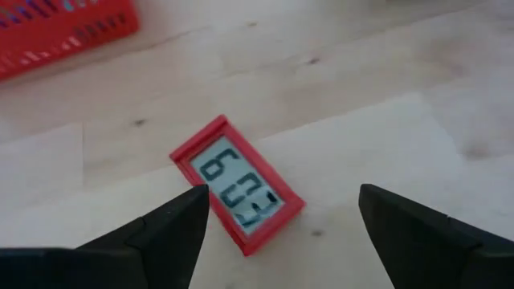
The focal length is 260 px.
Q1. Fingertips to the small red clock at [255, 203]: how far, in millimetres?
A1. My estimate: 19 millimetres.

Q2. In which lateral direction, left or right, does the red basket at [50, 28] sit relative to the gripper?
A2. Left, as far as I can tell.

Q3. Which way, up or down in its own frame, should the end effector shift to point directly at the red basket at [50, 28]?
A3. Move up.

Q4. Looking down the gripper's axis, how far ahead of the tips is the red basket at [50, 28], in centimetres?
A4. 6.6 centimetres from the fingertips.

